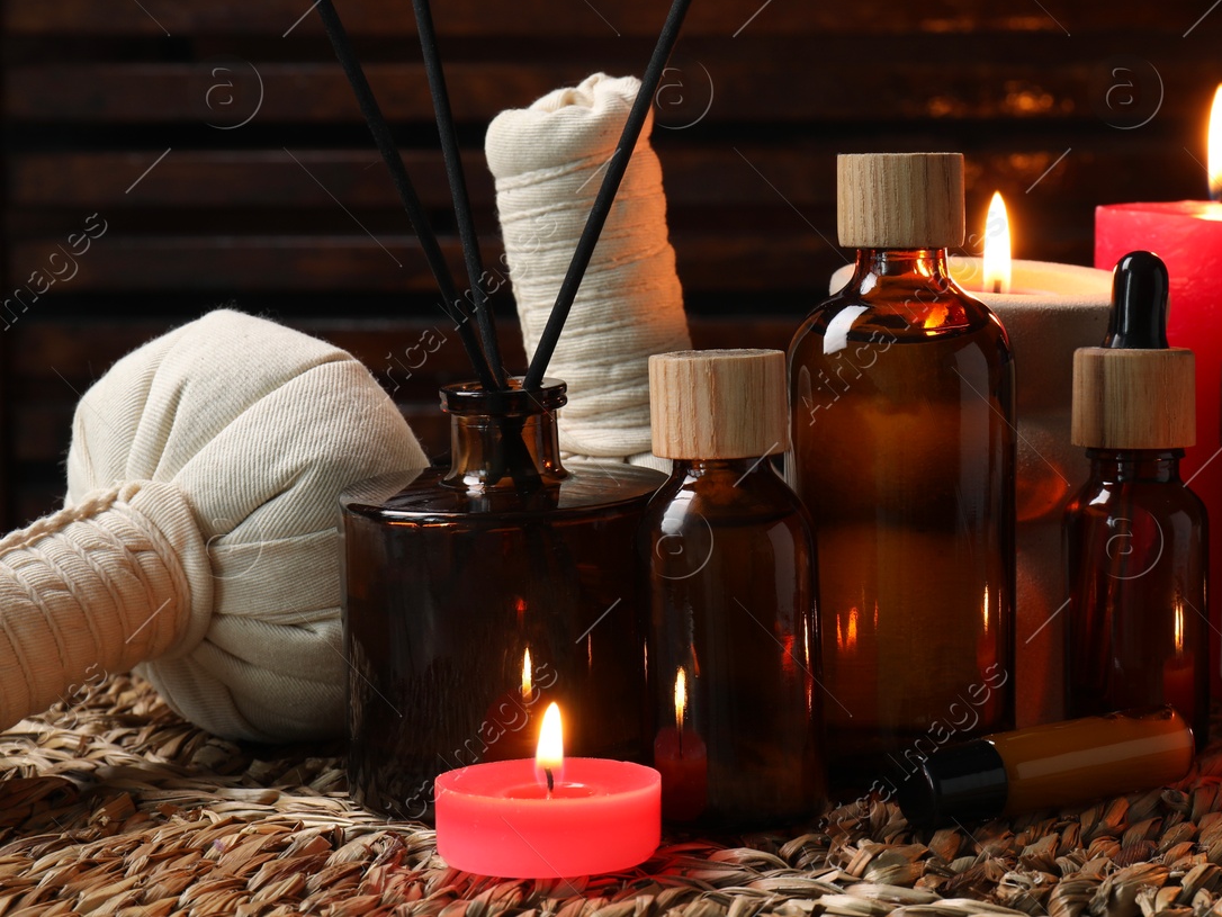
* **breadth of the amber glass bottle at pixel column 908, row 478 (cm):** 5
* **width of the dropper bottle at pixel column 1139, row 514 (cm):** 3
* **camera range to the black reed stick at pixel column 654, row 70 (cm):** 49
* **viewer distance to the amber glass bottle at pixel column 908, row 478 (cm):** 50
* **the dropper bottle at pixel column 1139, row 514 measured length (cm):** 10
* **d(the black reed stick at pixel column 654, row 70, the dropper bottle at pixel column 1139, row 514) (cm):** 14
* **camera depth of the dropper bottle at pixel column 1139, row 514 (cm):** 52
